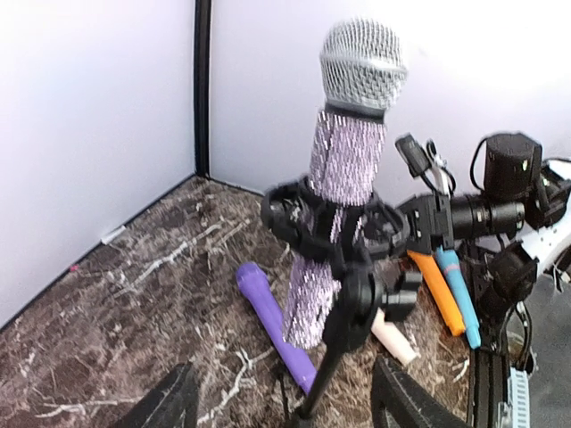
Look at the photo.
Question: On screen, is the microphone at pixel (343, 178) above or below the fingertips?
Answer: above

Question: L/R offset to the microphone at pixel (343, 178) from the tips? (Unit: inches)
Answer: right by 1.3 inches

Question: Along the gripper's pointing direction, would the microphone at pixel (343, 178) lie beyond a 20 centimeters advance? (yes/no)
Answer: no

